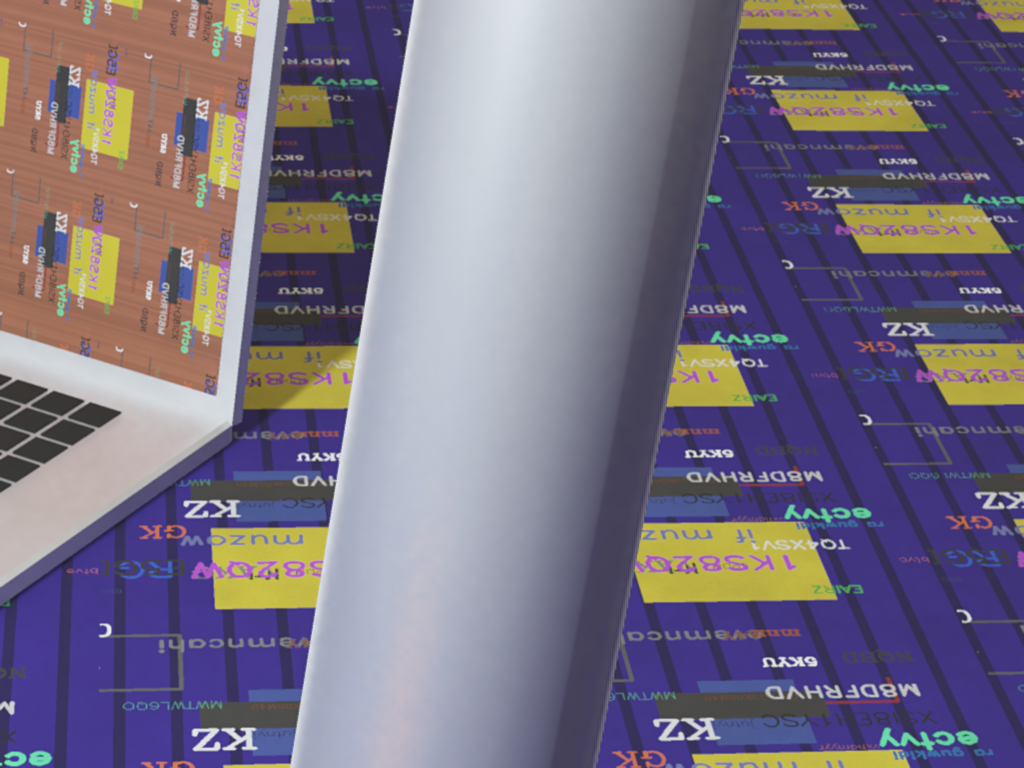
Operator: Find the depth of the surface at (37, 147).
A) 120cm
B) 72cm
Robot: A)
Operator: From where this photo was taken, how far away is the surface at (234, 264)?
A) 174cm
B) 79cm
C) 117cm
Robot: C)
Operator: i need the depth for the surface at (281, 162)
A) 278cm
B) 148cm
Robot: B)
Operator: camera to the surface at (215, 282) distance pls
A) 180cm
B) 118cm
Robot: B)
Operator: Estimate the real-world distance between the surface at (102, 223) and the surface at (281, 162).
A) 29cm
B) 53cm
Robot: A)
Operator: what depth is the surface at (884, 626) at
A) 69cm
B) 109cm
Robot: B)
